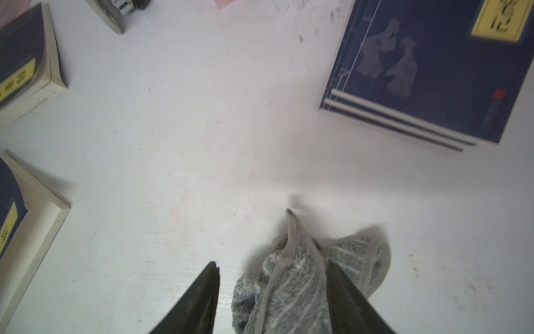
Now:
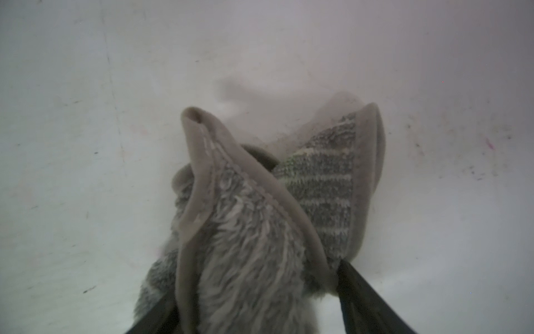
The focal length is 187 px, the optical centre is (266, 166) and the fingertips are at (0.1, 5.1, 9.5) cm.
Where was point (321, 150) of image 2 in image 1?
[346, 251]
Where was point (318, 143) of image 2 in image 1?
[346, 247]
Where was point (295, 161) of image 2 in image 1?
[331, 251]
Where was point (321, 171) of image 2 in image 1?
[344, 262]
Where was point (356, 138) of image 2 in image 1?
[365, 253]
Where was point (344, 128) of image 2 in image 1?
[361, 244]
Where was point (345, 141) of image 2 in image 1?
[360, 252]
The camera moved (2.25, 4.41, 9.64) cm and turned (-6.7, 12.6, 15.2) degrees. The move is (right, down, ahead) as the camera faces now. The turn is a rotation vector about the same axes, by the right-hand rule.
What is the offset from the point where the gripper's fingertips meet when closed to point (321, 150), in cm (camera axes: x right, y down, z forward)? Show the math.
Match in image 1: (346, 251)
Lens distortion: small, but non-square pixels can throw off triangulation
Depth ≈ 8.6 cm
Right of the camera = (x - centre x) × depth / focal length = (321 - 266) × 8.6 / 187 = 2.5 cm
Down from the camera = (y - centre y) × depth / focal length = (150 - 166) × 8.6 / 187 = -0.7 cm
From the fingertips = (right, down, depth) - fingertips = (2.5, -0.7, 8.6) - (0.1, 5.1, 9.5) = (2.4, -5.8, -0.9) cm
Between the fingers? no
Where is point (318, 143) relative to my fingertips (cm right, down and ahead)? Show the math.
Match in image 1: (346, 247)
Lens distortion: small, but non-square pixels can throw off triangulation
Depth ≈ 8.6 cm
Right of the camera = (x - centre x) × depth / focal length = (318 - 266) × 8.6 / 187 = 2.4 cm
Down from the camera = (y - centre y) × depth / focal length = (143 - 166) × 8.6 / 187 = -1.1 cm
From the fingertips = (right, down, depth) - fingertips = (2.4, -1.1, 8.6) - (0.1, 5.1, 9.5) = (2.3, -6.2, -0.9) cm
Between the fingers? no
